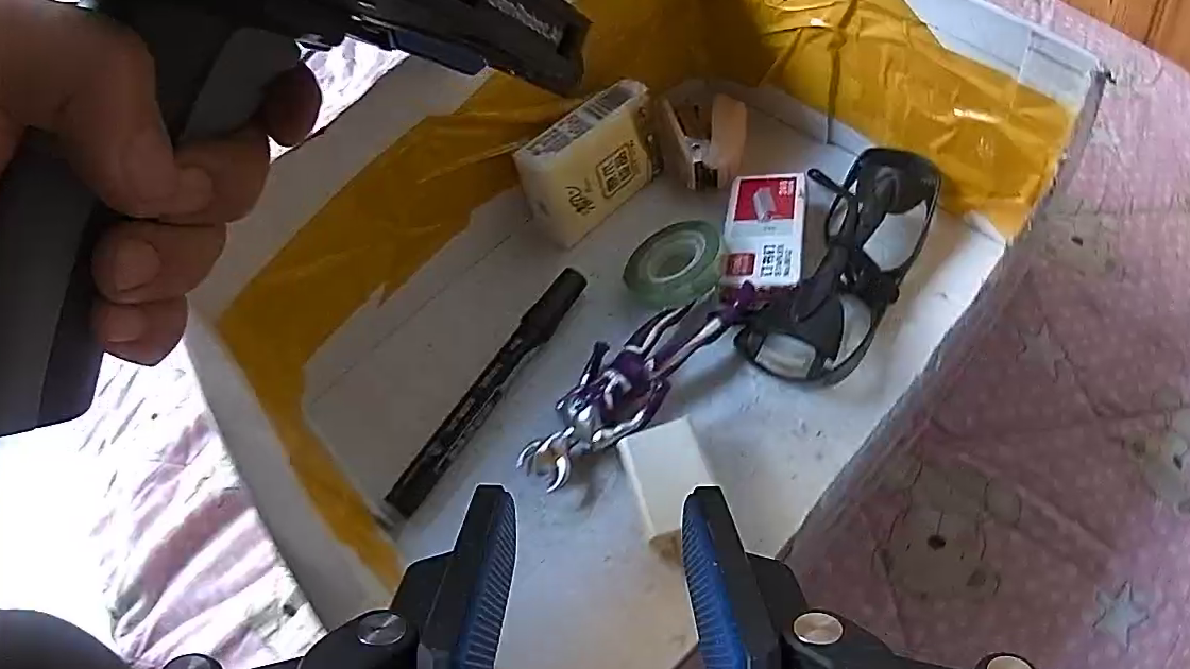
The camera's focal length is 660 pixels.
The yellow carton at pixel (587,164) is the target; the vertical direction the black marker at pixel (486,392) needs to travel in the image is up.
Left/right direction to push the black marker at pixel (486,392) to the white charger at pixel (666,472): right.
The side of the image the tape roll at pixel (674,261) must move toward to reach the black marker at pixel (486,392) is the left.
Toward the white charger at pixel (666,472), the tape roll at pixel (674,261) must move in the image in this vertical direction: down.
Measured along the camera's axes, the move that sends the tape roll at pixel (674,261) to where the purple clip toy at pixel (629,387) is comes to 0.022 m to the left, 0.053 m down and 0.033 m back.
